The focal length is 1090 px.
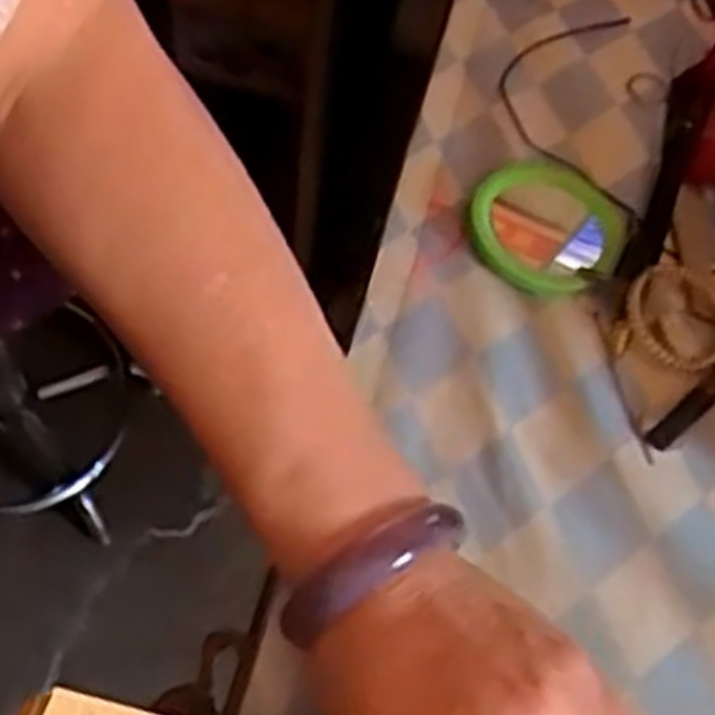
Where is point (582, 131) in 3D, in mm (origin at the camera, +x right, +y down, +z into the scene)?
(107, -111, 544)

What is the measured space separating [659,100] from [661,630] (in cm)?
27.1

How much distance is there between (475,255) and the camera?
1.637 feet

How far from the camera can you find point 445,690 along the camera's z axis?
33.2 cm

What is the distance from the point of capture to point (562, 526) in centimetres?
43.7

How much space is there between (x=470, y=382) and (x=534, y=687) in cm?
15.5

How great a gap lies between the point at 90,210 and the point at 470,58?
0.29m

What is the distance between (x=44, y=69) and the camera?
32.4cm

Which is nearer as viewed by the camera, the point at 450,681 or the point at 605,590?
the point at 450,681

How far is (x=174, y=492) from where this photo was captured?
1.35 m

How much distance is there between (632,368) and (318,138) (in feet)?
2.13

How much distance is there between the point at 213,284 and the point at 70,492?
38.74 inches

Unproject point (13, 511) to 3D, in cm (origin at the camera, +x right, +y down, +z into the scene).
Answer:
(-40.3, 17.8, 124.7)

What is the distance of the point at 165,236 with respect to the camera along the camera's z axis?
345mm

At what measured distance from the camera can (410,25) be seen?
96.7 centimetres

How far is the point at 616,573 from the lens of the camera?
0.43 meters

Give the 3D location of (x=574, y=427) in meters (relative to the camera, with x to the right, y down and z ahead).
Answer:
(0.085, 0.027, 0.459)

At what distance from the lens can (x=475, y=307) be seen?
1.582 ft

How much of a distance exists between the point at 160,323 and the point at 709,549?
0.744ft
